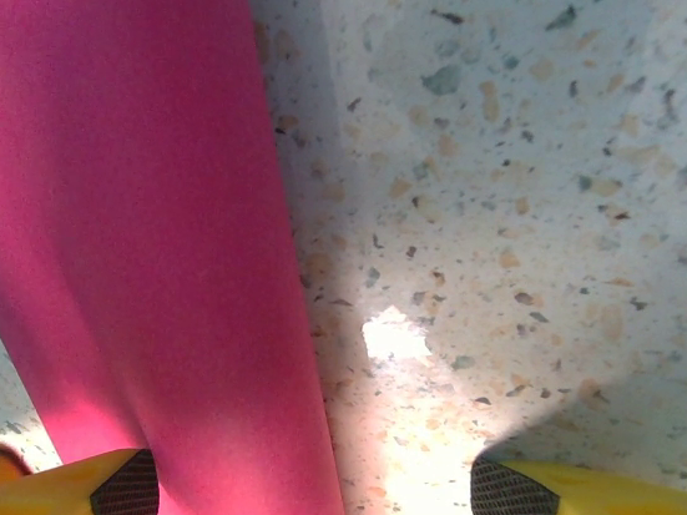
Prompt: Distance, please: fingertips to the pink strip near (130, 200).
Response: 0.060 metres

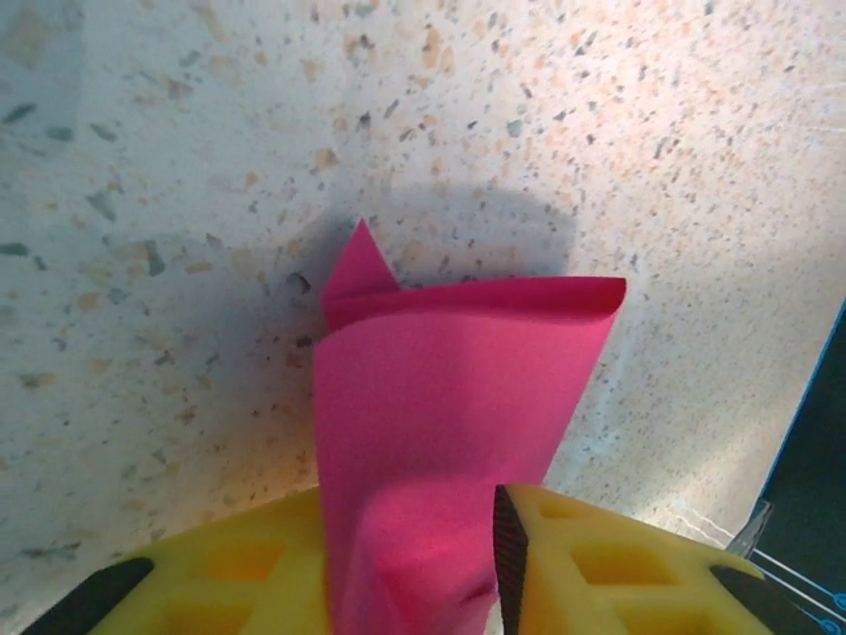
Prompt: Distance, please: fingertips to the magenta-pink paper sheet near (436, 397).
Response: 0.020 metres

